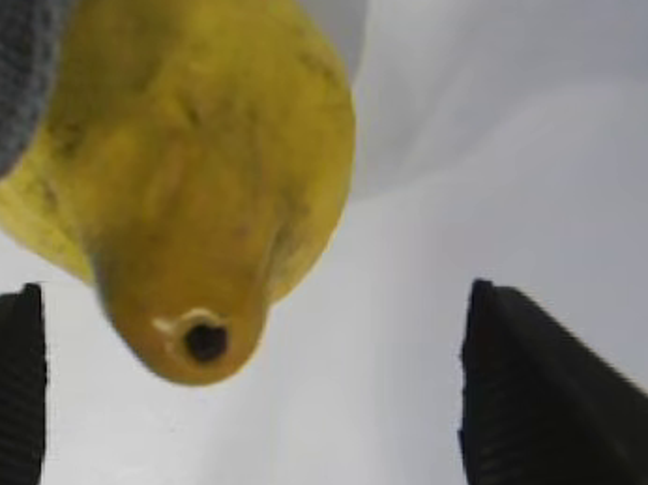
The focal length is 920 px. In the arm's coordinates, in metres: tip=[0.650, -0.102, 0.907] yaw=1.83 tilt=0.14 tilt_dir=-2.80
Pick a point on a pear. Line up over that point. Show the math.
Pear: pixel (188, 156)
Going straight down, the gripper lands at: (250, 351)
Gap right in the picture ≈ -0.008 m
Gap up in the picture ≈ 0.023 m
Picture right, in the arm's axes = (cos(yaw), sin(yaw)) = (cos(1.83), sin(1.83)) = (-0.256, 0.967)
Picture up, in the arm's axes = (-sin(yaw), cos(yaw)) = (-0.967, -0.256)
Move = gap right × picture right + gap up × picture up = -0.008 × (-0.256, 0.967) + 0.023 × (-0.967, -0.256) = (-0.020, -0.014) m
Goal = tip + move = (0.650, -0.102) + (-0.020, -0.014) = (0.630, -0.116) m
Length of the move = √((-0.020)² + (-0.014)²) = 0.024 m
Lined up to begin with (within 0.02 m)? 0.024 ≥ 0.02, so no
